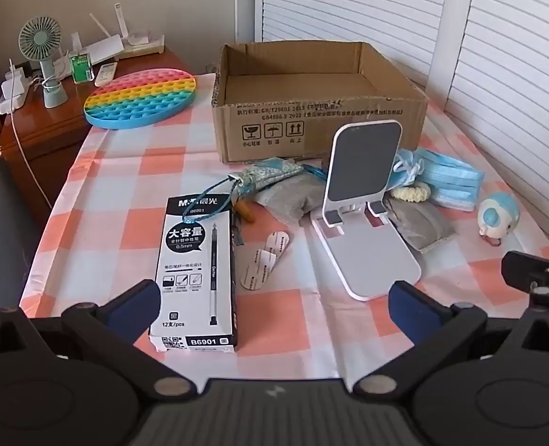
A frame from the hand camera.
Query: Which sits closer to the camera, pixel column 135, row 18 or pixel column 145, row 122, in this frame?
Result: Pixel column 145, row 122.
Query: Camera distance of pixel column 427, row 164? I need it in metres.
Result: Approximately 0.337 m.
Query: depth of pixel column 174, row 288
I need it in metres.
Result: Approximately 0.267 m.
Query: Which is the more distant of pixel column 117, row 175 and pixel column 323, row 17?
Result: Pixel column 323, row 17.
